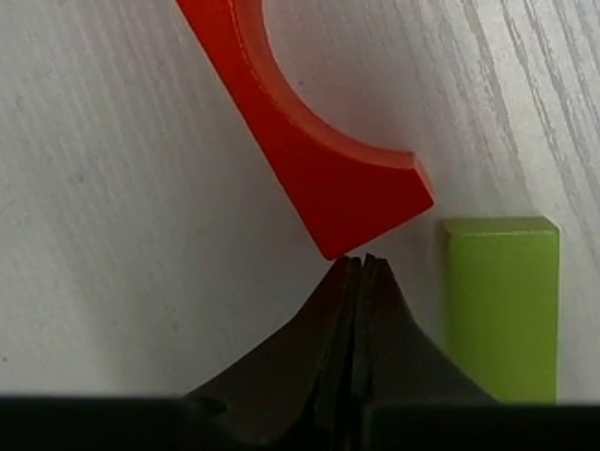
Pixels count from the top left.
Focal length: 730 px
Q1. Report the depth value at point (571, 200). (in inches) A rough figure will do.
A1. roughly 6 in

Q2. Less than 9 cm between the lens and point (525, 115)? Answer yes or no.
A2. no

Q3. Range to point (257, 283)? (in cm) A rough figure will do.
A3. roughly 17 cm

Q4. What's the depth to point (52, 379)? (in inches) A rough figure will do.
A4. roughly 7 in

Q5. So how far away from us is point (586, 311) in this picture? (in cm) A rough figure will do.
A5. roughly 16 cm

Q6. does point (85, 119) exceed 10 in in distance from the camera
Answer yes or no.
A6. no

